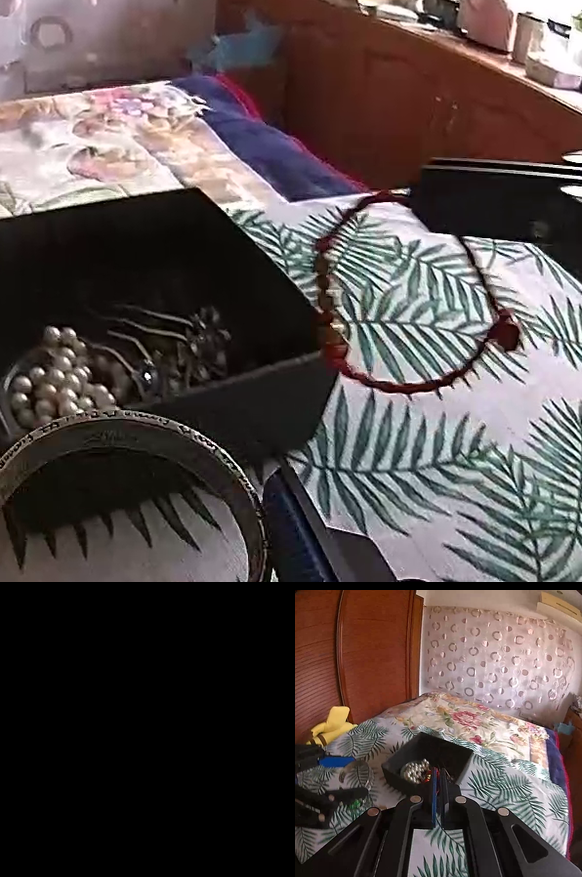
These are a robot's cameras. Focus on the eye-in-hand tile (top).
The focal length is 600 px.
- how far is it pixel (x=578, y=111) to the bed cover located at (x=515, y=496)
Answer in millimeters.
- Approximately 1209 millimeters.
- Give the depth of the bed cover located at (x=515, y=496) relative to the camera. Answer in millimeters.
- Approximately 256 millimeters.
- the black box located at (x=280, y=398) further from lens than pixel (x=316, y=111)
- Nope.
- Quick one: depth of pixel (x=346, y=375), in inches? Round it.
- Approximately 11 inches.
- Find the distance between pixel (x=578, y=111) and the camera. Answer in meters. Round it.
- Approximately 1.21 meters.
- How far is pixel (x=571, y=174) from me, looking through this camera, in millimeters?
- Approximately 147 millimeters.
